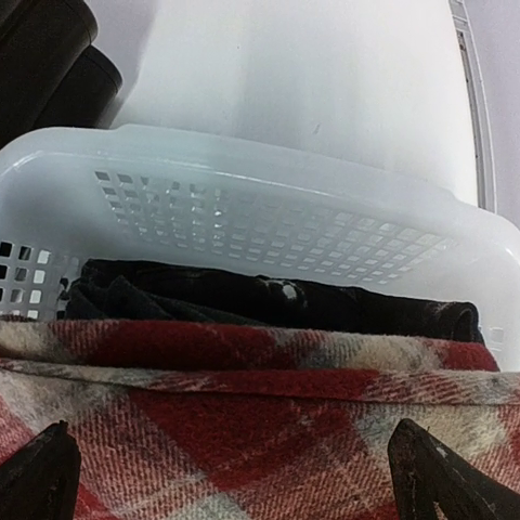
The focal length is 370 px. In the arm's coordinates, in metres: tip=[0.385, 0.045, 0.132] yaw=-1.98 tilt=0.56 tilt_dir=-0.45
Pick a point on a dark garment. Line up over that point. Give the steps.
Dark garment: pixel (270, 298)
Going straight down, the gripper lands at: (231, 435)
Error right in the image ≈ 0.024 m
Error up in the image ≈ 0.042 m
Image right, in the arm's axes = (cos(yaw), sin(yaw)) = (cos(-1.98), sin(-1.98)) = (-0.398, -0.917)
Image up, in the arm's axes = (-sin(yaw), cos(yaw)) = (0.917, -0.398)
Move = error right * image right + error up * image up = 0.024 * (-0.398, -0.917) + 0.042 * (0.917, -0.398) = (0.029, -0.039) m
Target = tip + move = (0.385, 0.045) + (0.029, -0.039) = (0.414, 0.006) m
Length of the move = sqrt(0.029^2 + (-0.039)^2) = 0.049 m
Already lined up (within 0.02 m)? 0.049 >= 0.02, so no
